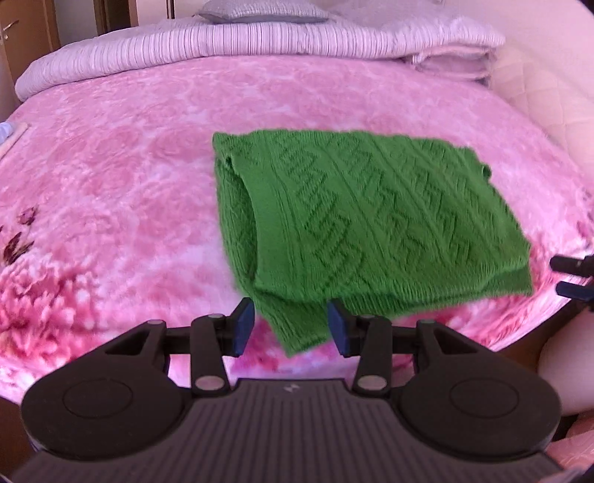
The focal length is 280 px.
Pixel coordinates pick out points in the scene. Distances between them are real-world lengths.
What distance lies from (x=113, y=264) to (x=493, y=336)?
41.7cm

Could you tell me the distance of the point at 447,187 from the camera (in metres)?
0.300

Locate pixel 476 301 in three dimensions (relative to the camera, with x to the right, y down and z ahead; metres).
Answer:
(0.202, 0.067, 0.248)

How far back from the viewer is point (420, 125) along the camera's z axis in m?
0.499

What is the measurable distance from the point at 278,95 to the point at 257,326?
487 mm

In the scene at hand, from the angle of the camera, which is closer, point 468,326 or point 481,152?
point 468,326

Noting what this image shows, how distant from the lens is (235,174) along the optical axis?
0.305 meters

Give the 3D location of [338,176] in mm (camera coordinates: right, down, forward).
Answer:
(51, -69, 298)

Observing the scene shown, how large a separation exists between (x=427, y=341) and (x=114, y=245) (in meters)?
0.291

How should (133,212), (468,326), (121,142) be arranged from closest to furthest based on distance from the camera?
(468,326), (133,212), (121,142)

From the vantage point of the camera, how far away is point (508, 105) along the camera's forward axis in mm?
758

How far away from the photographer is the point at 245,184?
0.287 metres

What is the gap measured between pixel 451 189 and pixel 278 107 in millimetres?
353

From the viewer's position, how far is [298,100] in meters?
0.523

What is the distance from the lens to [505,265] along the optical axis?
0.239m

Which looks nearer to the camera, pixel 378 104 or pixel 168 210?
pixel 168 210

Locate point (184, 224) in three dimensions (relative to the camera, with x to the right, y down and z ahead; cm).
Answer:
(-11.3, -1.6, 28.0)

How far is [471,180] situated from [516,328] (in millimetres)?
211

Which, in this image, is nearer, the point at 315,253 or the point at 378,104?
the point at 315,253

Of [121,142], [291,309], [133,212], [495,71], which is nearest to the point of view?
[291,309]

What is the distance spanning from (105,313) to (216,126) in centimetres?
34.4

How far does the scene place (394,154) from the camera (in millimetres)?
333

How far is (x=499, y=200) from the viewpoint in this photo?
317 millimetres
